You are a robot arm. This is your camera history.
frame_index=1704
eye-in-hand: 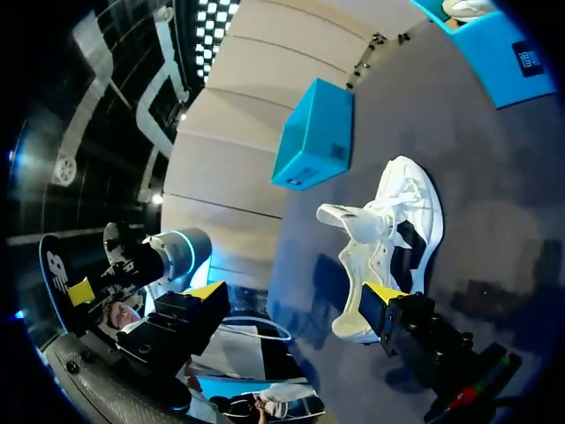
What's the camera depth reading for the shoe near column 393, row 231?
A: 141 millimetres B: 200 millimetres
B
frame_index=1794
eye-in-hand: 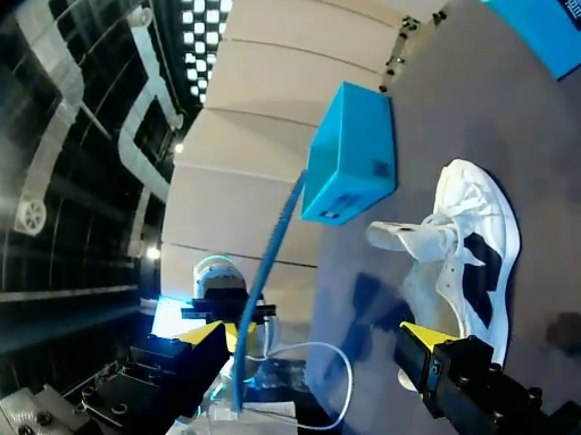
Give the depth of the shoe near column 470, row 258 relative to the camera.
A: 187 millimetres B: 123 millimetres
A
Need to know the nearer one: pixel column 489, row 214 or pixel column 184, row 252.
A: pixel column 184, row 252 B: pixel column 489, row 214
B
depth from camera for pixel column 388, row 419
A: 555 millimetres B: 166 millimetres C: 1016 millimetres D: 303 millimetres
D
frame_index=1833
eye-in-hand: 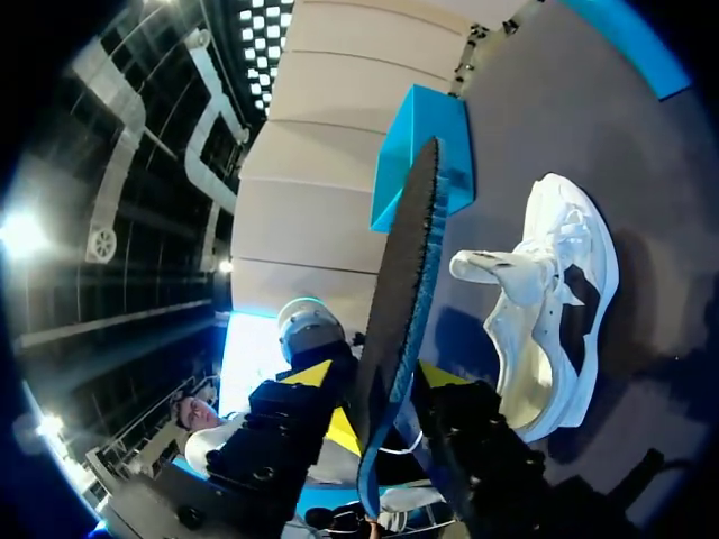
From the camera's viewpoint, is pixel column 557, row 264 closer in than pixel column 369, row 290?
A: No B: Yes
B
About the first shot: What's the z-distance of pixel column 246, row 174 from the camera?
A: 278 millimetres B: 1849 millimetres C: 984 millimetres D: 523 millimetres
B
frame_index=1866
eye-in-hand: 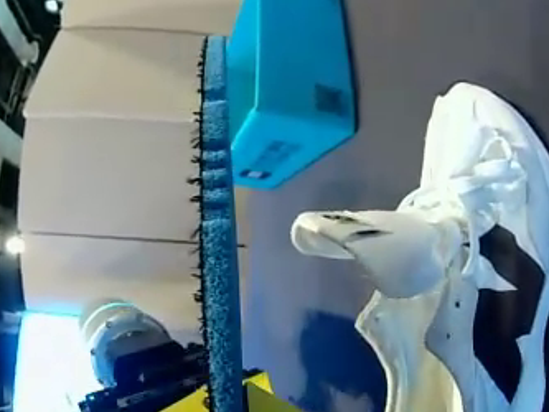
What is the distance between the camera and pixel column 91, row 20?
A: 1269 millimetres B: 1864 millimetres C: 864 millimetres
B
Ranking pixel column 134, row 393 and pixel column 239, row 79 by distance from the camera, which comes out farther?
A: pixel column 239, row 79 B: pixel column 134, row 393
A
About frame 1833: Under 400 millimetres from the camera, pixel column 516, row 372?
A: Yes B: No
A
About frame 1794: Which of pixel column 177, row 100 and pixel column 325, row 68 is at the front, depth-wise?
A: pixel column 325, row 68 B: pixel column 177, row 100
A
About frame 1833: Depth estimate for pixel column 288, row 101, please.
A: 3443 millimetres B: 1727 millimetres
B
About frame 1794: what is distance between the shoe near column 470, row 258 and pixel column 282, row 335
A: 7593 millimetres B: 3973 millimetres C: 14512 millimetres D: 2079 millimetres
D
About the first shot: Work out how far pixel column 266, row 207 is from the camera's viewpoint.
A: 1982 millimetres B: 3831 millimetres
A
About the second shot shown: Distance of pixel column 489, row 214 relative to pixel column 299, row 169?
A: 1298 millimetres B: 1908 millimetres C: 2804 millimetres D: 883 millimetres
B
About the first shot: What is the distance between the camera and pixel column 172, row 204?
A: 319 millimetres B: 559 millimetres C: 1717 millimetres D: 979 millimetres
C
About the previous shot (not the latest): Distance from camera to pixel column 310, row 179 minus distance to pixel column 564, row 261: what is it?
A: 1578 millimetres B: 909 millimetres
A
